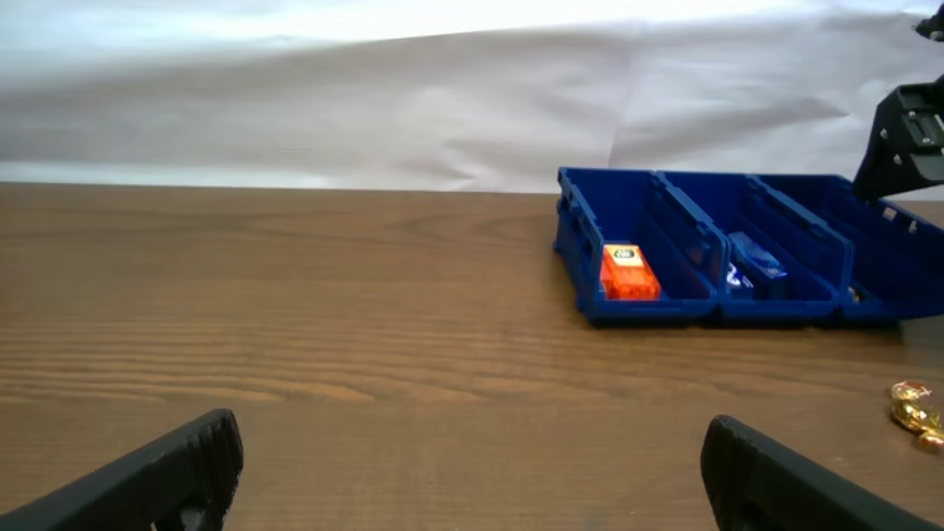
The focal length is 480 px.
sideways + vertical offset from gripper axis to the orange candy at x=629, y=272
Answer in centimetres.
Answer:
The in-plane displacement from the gripper axis to the orange candy at x=629, y=272 amounts to 12.2cm to the right and 10.9cm down.
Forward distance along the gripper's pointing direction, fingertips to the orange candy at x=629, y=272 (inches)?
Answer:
Depth-wise, along the approach, the orange candy at x=629, y=272 lies in front of the fingers by 11.6in.
